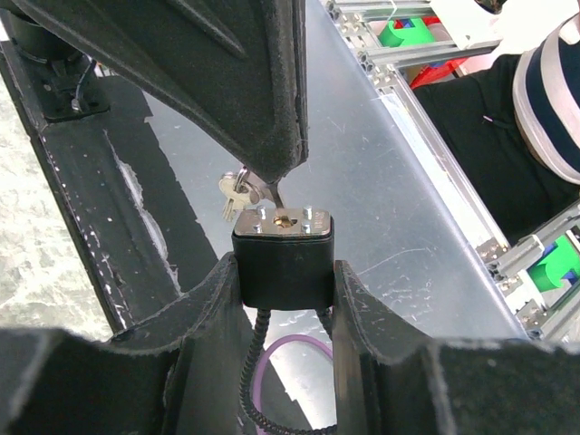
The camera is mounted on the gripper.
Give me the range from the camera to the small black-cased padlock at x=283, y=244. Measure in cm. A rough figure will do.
12 centimeters
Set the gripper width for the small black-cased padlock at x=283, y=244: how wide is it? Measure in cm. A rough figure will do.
3 centimeters
